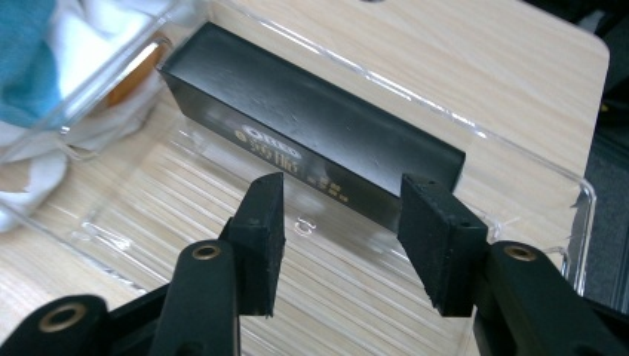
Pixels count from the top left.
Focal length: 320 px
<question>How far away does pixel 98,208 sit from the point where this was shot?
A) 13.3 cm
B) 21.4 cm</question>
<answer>B</answer>
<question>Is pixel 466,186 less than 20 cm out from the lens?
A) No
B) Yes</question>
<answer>A</answer>
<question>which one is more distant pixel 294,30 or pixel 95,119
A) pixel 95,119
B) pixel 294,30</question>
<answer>B</answer>
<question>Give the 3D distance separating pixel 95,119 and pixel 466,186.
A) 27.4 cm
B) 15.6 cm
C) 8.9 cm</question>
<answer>A</answer>
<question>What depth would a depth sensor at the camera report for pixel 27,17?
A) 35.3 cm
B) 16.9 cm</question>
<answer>B</answer>
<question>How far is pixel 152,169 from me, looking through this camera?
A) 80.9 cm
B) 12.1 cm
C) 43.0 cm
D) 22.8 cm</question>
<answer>D</answer>
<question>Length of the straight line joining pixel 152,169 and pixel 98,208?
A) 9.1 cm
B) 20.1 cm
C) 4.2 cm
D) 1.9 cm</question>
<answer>C</answer>
